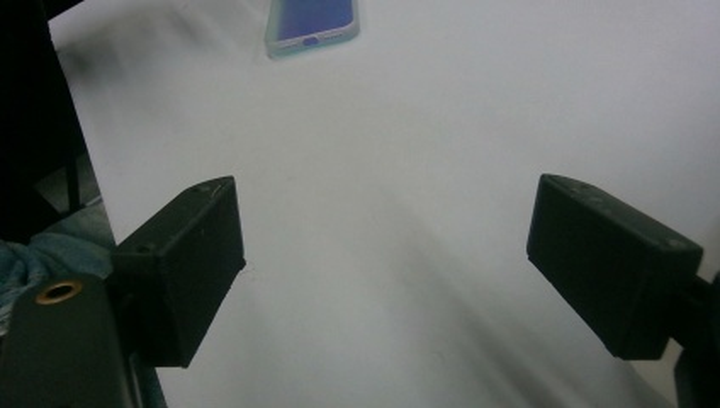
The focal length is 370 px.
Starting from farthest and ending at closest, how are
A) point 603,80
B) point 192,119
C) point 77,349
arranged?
point 192,119 > point 603,80 > point 77,349

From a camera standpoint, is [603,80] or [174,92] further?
[174,92]

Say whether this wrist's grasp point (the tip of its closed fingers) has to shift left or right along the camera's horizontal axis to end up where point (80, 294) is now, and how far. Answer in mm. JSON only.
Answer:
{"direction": "left", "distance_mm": 58}

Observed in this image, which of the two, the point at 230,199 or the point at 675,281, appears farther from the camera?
the point at 230,199

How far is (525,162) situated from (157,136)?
0.798 ft

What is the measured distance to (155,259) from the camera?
65mm

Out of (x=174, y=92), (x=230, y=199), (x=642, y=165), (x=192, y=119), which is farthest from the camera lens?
(x=174, y=92)

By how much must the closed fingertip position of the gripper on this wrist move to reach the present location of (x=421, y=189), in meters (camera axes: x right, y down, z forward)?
(0.023, -0.014, 0.074)

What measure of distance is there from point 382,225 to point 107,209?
0.179m

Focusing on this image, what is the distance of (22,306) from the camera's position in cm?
6.2

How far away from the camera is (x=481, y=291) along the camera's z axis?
15.1 centimetres

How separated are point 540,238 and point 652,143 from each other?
0.121 m

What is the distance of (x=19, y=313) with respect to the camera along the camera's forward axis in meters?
0.061

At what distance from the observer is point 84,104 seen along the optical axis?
314 mm

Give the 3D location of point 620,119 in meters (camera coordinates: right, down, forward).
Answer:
(0.129, -0.041, 0.181)

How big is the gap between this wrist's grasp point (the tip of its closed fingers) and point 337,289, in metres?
0.066

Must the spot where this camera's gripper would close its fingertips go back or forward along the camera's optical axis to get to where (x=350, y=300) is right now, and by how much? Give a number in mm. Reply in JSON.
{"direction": "forward", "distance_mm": 50}

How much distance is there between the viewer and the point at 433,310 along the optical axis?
5.97 inches

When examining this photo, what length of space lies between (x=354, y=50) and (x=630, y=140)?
0.596 ft

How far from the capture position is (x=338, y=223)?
0.187 metres

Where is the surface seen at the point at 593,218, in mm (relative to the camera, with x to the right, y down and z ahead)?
(50, 3, 78)

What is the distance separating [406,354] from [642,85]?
181 millimetres

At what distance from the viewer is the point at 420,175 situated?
191 mm

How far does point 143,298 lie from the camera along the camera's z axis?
0.067m

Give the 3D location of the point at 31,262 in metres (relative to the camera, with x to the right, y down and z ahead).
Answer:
(-0.219, 0.039, 0.245)

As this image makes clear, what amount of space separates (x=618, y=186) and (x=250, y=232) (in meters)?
0.178

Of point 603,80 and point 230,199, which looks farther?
point 603,80
